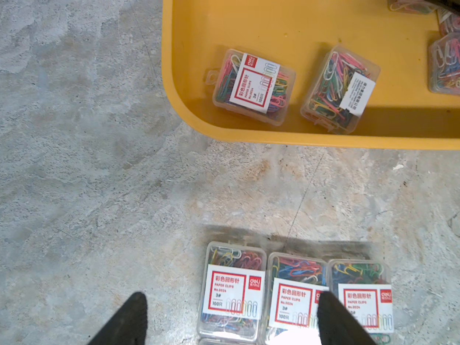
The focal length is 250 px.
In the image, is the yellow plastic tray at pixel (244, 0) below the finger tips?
no
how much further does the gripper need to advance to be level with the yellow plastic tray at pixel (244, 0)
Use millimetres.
252
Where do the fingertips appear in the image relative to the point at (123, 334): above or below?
above
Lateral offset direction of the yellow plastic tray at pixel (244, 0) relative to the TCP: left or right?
right
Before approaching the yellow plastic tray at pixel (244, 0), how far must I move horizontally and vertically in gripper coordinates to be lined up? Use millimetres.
14 to the right; 112 up
